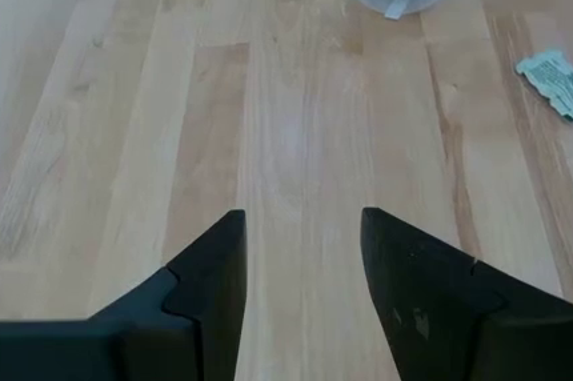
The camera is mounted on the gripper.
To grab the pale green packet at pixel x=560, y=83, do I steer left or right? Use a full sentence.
In this image, the pale green packet at pixel x=560, y=83 sits on the gripper's right.
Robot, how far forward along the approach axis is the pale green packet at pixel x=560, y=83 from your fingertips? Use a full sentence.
The fingertips would draw even with the pale green packet at pixel x=560, y=83 after a forward move of 18.7cm.
